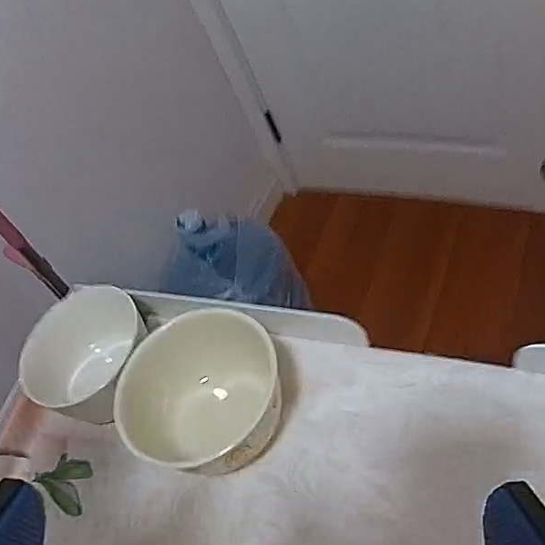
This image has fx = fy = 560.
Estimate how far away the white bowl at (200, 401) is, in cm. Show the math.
Physical span: about 11.5 cm
Edge pixels: (186, 470), (214, 308)
Span in pixels = sqrt((214 - 186)^2 + (470 - 308)^2) = 164 px
Distance = focal length * physical span / span in pixels = 560 * 11.5 / 164 = 39.3 cm
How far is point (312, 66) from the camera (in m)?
1.20
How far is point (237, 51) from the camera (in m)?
1.22
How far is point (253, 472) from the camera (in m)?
0.36
